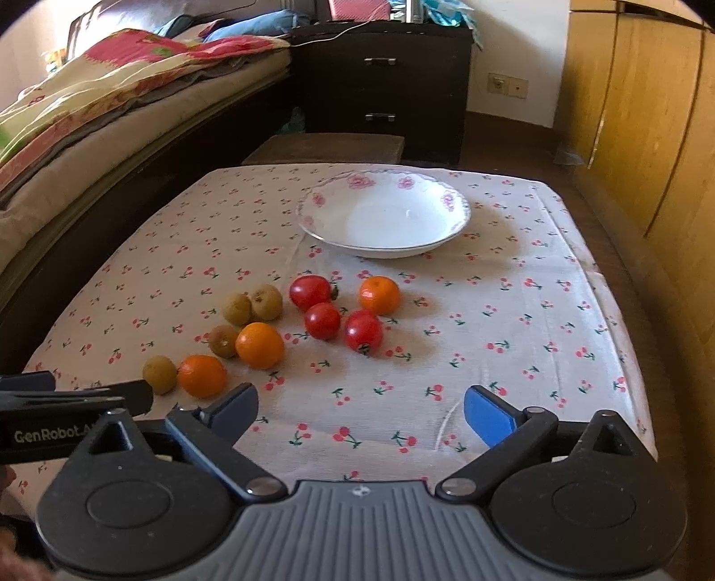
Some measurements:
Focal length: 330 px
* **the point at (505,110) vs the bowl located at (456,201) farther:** point at (505,110)
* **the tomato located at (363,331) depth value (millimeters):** 238
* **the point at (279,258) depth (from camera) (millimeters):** 333
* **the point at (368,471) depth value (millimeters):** 186
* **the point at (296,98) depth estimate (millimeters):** 937
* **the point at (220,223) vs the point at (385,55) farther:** point at (385,55)
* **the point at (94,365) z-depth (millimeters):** 232
